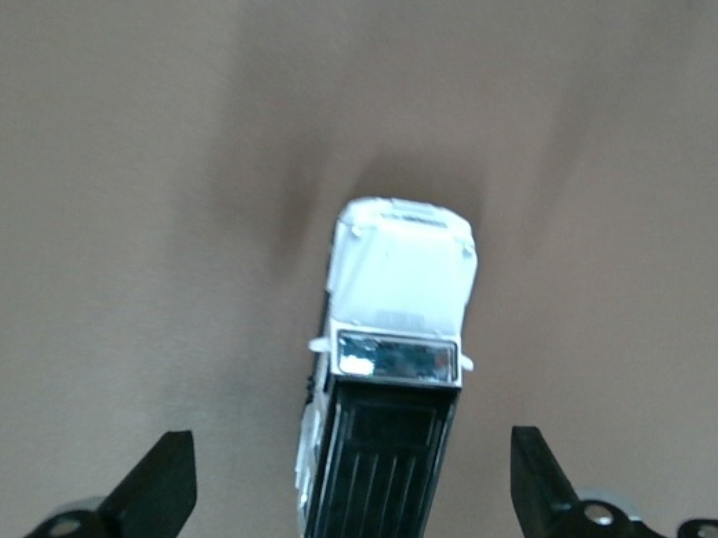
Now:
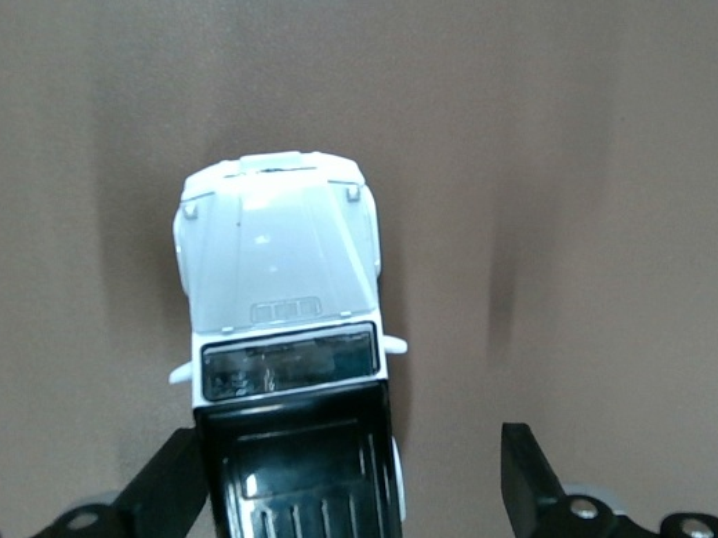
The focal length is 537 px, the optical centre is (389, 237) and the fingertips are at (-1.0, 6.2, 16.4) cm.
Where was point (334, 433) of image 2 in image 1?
[417, 414]
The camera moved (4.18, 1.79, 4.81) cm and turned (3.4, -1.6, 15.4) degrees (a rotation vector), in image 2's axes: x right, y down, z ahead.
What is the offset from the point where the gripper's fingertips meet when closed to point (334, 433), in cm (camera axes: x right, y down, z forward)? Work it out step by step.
Same point in image 1: (417, 414)
Lens distortion: small
Without the rotation = (417, 414) rotated by (-3.4, 1.6, -15.4) degrees = (484, 434)
Parallax in x = 484 − 334 = 150 px
Pixels from centre = 484 − 389 = 95 px
Depth = (focal length × move right − pixels from centre × move ahead) ÷ parallax = (537 × 4.18 − 95 × 4.81) ÷ 150 = (2244.66 − 456.95) ÷ 150 = 1787.71 ÷ 150 = 11.9 cm
Right of the camera = (x − centre x) × depth ÷ focal length = (334 − 389) × 11.9 ÷ 537 = -1.2 cm
Down from the camera = (y − centre y) × depth ÷ focal length = (433 − 237) × 11.9 ÷ 537 = 4.3 cm
Offset = (right, down, depth) − fingertips = (-1.2, 4.3, 11.9) − (-1.0, 6.2, 16.4) = (-0.2, -1.9, -4.5) cm
Between the fingers? no
